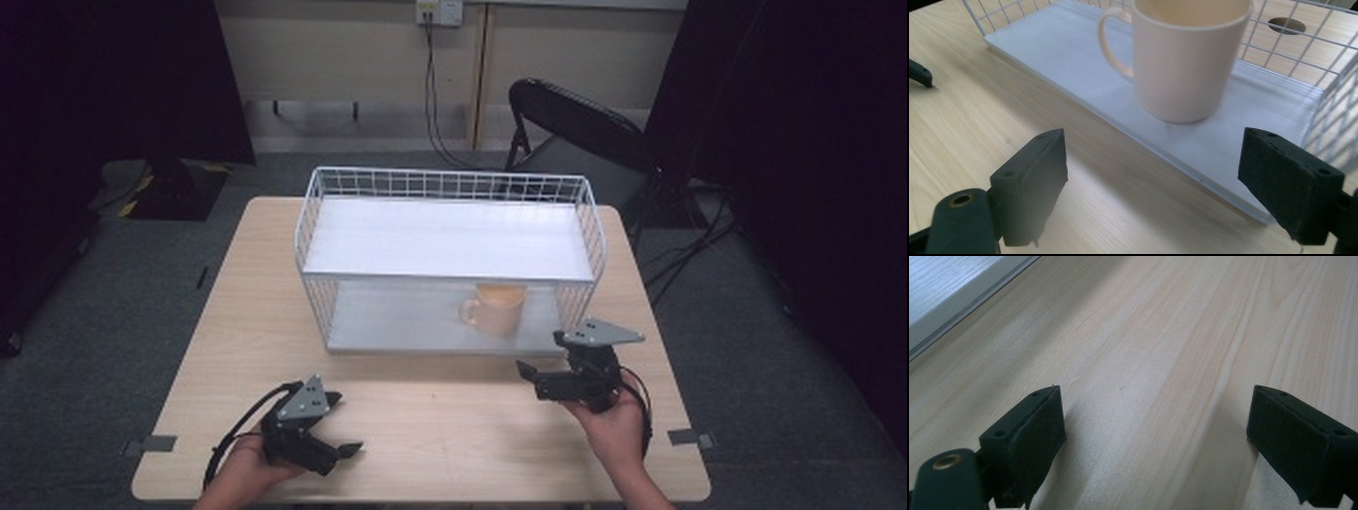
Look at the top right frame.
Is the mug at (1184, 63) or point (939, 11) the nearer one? The mug at (1184, 63).
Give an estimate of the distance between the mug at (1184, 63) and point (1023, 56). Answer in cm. 21.8cm.
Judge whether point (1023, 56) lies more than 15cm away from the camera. Yep.
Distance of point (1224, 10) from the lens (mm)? 178mm.
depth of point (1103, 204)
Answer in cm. 18.0cm.
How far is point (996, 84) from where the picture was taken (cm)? 27.6cm.
